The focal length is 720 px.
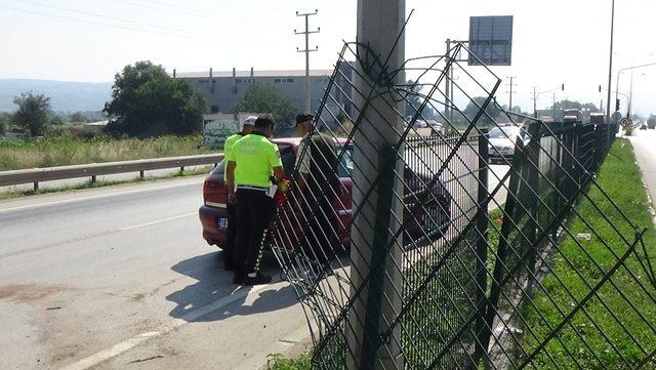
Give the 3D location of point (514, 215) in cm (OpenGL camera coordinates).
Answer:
(134, -22, -518)

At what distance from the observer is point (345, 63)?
3.30 metres

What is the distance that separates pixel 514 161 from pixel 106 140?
103ft

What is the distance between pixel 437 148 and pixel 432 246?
217cm

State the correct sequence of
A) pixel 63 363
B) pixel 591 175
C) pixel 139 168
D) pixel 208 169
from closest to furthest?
1. pixel 591 175
2. pixel 63 363
3. pixel 139 168
4. pixel 208 169

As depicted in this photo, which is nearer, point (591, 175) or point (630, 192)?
point (591, 175)

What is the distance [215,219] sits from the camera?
876 centimetres

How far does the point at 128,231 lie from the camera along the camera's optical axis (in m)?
11.4

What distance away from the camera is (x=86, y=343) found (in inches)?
229

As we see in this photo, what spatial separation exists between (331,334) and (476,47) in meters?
37.9

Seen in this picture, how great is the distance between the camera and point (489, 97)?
2592 millimetres

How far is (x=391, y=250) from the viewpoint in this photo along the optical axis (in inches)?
126

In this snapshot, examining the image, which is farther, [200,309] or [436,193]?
[200,309]

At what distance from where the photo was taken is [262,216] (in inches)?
300

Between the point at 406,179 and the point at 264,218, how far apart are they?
13.3 feet

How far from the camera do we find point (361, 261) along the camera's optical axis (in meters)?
3.27

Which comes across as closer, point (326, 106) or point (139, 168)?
point (326, 106)

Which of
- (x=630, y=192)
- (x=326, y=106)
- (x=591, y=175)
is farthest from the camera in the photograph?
(x=630, y=192)

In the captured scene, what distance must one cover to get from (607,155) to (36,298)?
2846 centimetres

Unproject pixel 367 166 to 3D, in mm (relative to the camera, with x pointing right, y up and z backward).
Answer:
(178, 83, -3227)

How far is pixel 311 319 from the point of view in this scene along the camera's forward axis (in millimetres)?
6641

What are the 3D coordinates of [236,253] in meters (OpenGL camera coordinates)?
(-1.00, -0.75, -7.83)

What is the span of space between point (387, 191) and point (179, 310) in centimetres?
427
